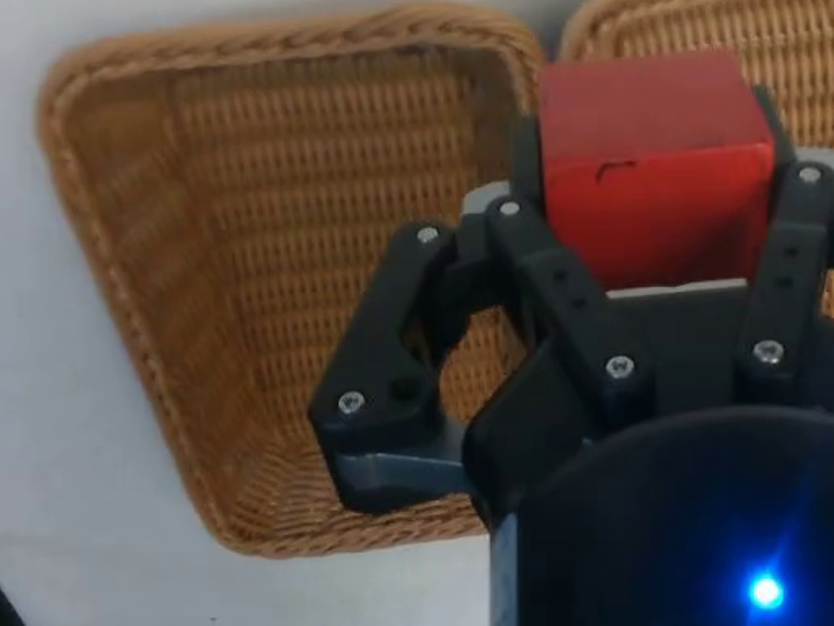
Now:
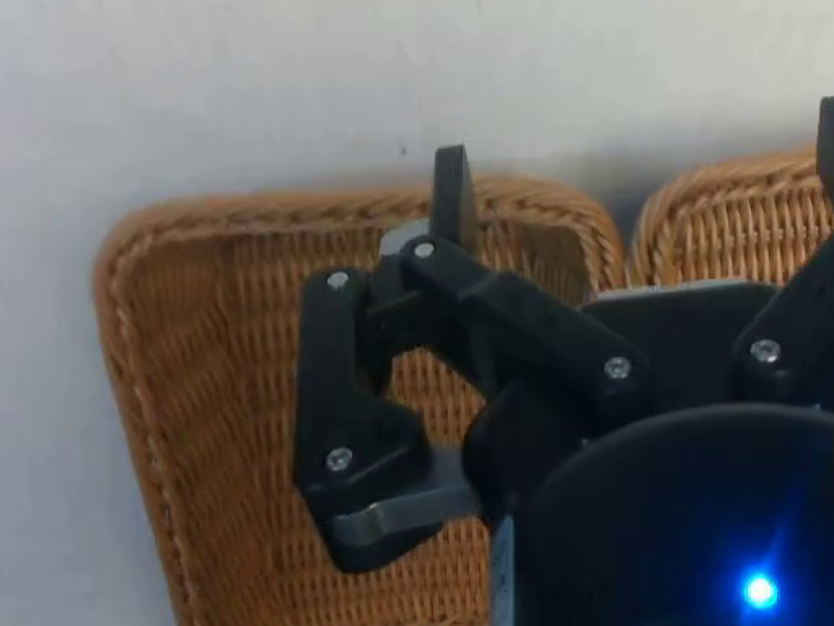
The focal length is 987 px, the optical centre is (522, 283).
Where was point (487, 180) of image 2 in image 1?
[411, 4]
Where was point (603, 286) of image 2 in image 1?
[534, 107]
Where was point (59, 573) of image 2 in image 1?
[58, 396]
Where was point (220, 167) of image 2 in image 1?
[152, 0]
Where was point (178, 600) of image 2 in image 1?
[162, 416]
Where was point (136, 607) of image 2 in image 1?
[134, 424]
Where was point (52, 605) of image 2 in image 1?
[56, 426]
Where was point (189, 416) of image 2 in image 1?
[151, 248]
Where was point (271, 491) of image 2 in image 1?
[244, 316]
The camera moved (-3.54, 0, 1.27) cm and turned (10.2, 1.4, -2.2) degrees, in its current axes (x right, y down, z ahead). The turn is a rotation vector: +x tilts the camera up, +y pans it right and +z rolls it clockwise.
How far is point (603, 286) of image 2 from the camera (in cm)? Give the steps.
In image 1: (534, 107)
Lens distortion: small
With the camera's turn undone = (534, 107) rotated by (-10.2, -1.4, 2.2) degrees = (513, 285)
Parallax in x = 513 − 603 = -90 px
Pixels from centre = 513 − 522 = -9 px
Depth = (focal length × move right − pixels from centre × move ahead) / parallax = (987 × (-3.54) − (-9) × 1.27) / (-90) = (-3493.98 − (-11.43)) / (-90) = -3482.55 / (-90) = 38.7 cm
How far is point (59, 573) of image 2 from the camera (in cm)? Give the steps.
In image 1: (58, 396)
Lens distortion: small
With the camera's turn undone = (58, 396) rotated by (-10.2, -1.4, 2.2) degrees = (3, 563)
Parallax in x = 3 − 59 = -56 px
Pixels from centre = 3 − 522 = -519 px
Depth = (focal length × move right − pixels from centre × move ahead) / parallax = (987 × (-3.54) − (-519) × 1.27) / (-56) = (-3493.98 − (-659.13)) / (-56) = -2834.85 / (-56) = 50.6 cm
